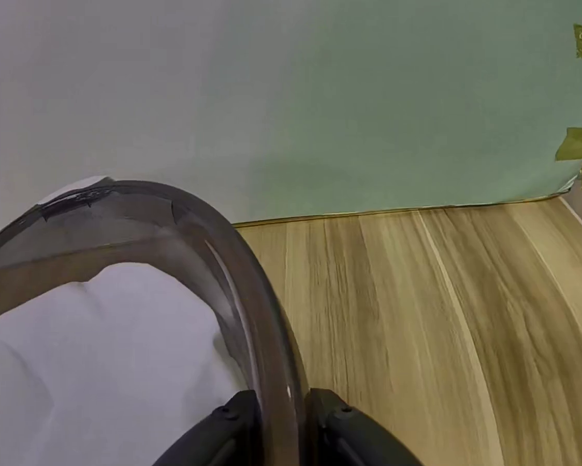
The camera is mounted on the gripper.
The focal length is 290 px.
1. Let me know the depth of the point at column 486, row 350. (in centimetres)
About 20.8 cm.
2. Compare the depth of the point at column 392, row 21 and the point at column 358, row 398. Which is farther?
The point at column 392, row 21.
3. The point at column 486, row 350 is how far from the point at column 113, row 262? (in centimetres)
About 32.6 cm.
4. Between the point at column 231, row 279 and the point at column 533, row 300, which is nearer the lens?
The point at column 231, row 279.
